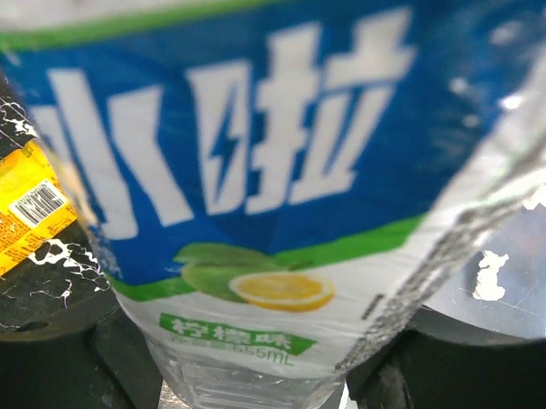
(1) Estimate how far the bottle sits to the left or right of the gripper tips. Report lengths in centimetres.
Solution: Something like 0.6 cm right.
